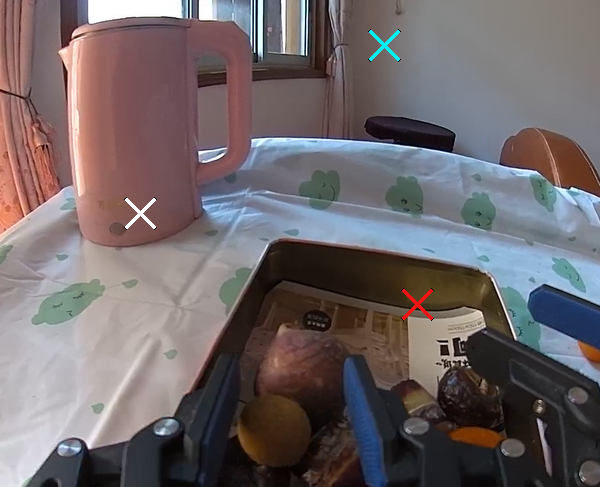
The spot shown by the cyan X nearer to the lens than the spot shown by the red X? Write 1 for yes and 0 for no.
0
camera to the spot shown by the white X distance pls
28.2 cm
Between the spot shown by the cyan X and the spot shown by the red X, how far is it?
248.8 cm
